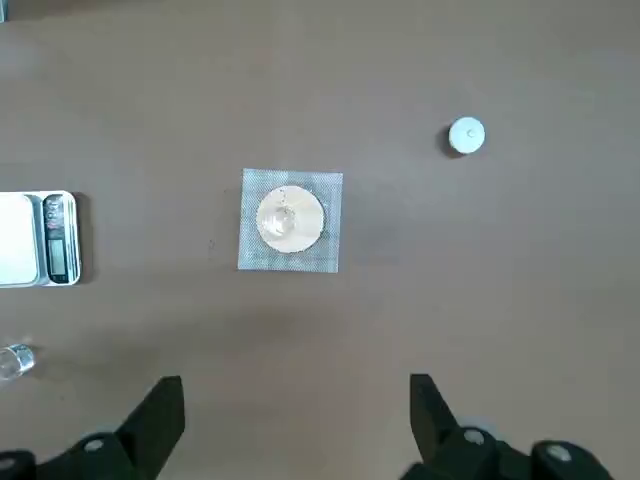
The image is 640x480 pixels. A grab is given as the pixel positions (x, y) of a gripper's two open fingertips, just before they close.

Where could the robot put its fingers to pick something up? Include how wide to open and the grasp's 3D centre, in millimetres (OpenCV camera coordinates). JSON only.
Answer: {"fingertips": [[450, 117], [474, 158]], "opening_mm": 71, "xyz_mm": [213, -157, 582]}

